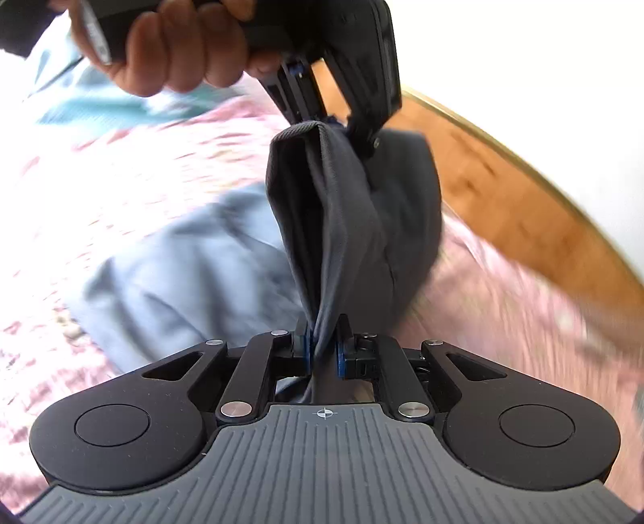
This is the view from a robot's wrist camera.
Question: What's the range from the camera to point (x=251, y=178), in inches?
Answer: That's 18.7 inches.

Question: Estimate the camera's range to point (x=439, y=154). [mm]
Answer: It's roughly 527 millimetres from the lens.

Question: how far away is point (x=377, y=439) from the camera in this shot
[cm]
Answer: Looks like 5.1 centimetres.

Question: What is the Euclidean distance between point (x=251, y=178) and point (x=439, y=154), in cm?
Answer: The distance is about 35.6 centimetres.

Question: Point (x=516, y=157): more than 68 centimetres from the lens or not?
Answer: No

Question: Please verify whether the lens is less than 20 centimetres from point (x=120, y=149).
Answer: No

